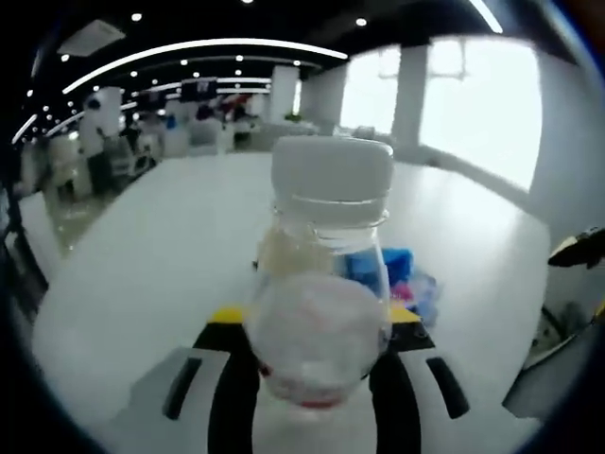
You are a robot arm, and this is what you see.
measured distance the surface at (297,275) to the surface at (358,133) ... 3.208 metres
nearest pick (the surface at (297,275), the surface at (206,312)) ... The surface at (297,275)
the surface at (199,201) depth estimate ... 0.420 metres
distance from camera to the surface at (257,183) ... 0.564 metres
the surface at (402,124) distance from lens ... 2.623 metres
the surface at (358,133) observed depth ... 2.863 metres
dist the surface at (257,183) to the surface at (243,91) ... 5.621 metres
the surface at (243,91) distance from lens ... 4.572 metres
